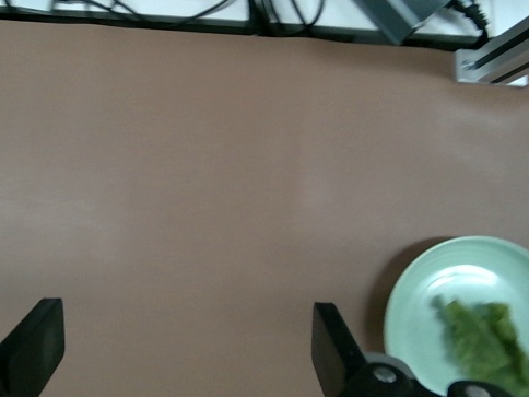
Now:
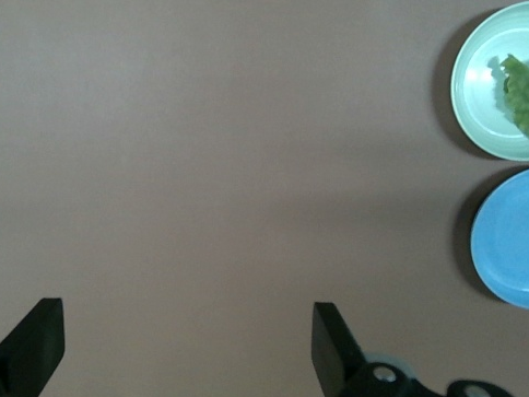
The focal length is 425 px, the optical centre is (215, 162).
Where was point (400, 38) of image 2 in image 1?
[322, 265]
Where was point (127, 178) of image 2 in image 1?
out of view
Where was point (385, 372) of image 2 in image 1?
on the gripper
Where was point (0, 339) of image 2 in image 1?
on the gripper
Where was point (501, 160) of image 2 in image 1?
out of view
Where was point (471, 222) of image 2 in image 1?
out of view
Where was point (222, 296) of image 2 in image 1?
out of view
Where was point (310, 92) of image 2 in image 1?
[209, 326]
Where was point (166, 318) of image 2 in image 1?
out of view
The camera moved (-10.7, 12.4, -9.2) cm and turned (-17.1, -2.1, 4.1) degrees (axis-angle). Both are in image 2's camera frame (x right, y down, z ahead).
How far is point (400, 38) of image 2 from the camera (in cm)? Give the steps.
Same point in image 1: (322, 265)
Lens distortion: small
Without the rotation = (322, 265) rotated by (17.1, 2.1, -4.1) degrees = (339, 128)
Shift in y = 128 - 38 = 90 px
Pixels from centre = 128 - 162 = -34 px
Depth = (focal length * move down - pixels from centre * move ahead) / shift = (425 * 12.4 - (-34) * (-9.2)) / 90 = (5270 - 312.8) / 90 = 4957.2 / 90 = 55.1 cm
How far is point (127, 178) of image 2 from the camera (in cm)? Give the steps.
Same point in image 1: out of view, so can't triangulate
Estimated depth: about 57.4 cm
